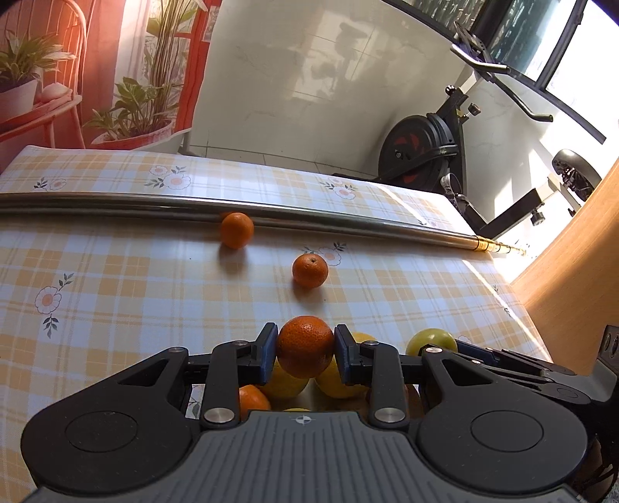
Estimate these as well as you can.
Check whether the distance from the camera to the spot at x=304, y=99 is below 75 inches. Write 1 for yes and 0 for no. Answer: 1
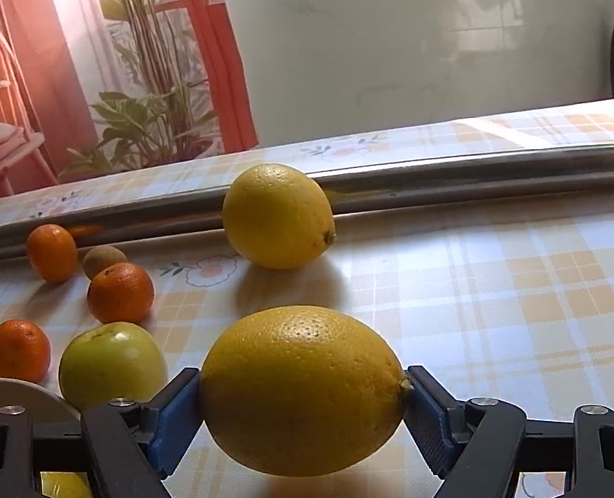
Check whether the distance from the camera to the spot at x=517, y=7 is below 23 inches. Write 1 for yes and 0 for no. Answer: 0
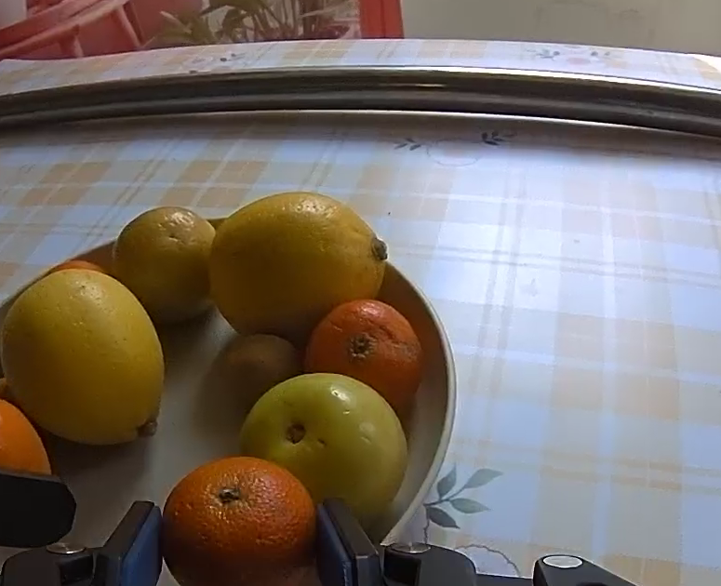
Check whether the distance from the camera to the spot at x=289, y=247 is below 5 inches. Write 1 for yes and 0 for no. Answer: 0
